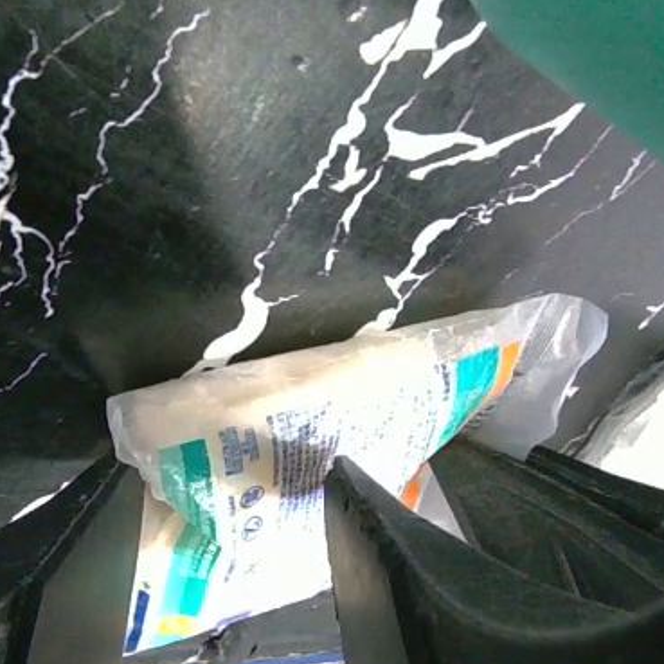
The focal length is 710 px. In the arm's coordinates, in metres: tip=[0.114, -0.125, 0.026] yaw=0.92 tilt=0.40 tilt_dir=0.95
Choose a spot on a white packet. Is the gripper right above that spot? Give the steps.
White packet: at (234, 447)
Spot straight below the gripper: (230, 461)
Error right in the picture ≈ 0.000 m
Error up in the picture ≈ 0.011 m
Picture right, in the arm's axes = (cos(yaw), sin(yaw)) = (cos(0.92), sin(0.92)) = (0.606, 0.796)
Picture up, in the arm's axes = (-sin(yaw), cos(yaw)) = (-0.796, 0.606)
Move = error right × picture right + error up × picture up = 0.000 × (0.606, 0.796) + 0.011 × (-0.796, 0.606) = (-0.009, 0.007) m
New position = tip + move = (0.114, -0.125) + (-0.009, 0.007) = (0.105, -0.118) m
Length of the move = √((-0.009)² + 0.007²) = 0.011 m
Lined up (within 0.02 m)? 0.011 < 0.02, so yes
